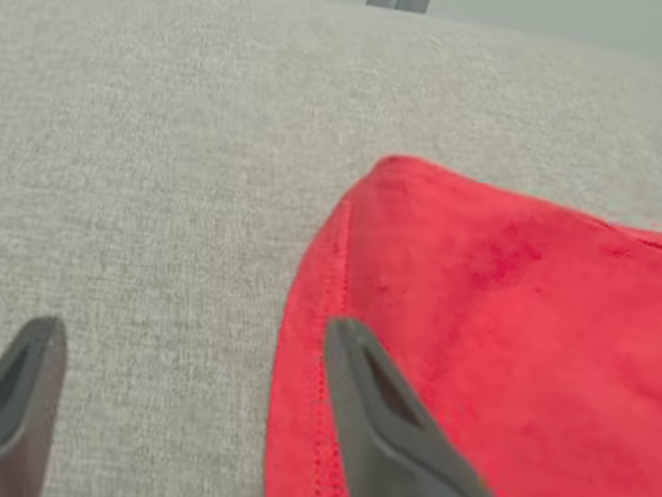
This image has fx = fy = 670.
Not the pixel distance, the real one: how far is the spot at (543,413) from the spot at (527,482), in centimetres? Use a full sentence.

The segment joining the spot at (543,413) and the spot at (527,482) has a length of 2.2 cm.

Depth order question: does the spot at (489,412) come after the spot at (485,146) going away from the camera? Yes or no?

no

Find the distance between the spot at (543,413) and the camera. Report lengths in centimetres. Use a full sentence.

Measured from the camera, the spot at (543,413) is 17.7 cm away.

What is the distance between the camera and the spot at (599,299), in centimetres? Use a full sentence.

The z-distance from the camera to the spot at (599,299) is 21.5 cm.

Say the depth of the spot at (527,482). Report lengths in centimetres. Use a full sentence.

Seen from the camera, the spot at (527,482) lies at a depth of 16.2 cm.

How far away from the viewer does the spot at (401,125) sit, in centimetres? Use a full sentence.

The spot at (401,125) lies at roughly 28.4 cm from the camera.

